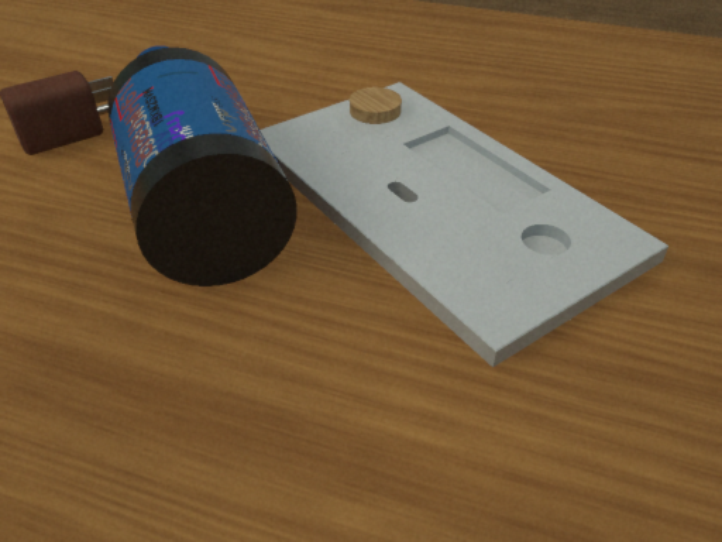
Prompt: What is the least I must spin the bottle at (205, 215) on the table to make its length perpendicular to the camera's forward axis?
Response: Around 68°.

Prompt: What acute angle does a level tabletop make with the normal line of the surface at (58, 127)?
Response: Around 0°.

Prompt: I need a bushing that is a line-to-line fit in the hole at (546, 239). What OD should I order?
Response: Around 21 millimeters.

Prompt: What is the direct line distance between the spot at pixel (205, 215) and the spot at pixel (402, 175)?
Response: Around 108 millimeters.

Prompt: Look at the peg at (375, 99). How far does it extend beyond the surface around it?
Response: Around 7 millimeters.

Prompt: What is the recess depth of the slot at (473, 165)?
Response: Around 5 millimeters.

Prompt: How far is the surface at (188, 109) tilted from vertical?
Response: Around 90°.

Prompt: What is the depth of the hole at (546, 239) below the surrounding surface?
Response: Around 6 millimeters.

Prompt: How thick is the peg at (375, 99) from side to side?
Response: Around 29 millimeters.

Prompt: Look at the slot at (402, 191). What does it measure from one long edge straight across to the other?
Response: Around 8 millimeters.

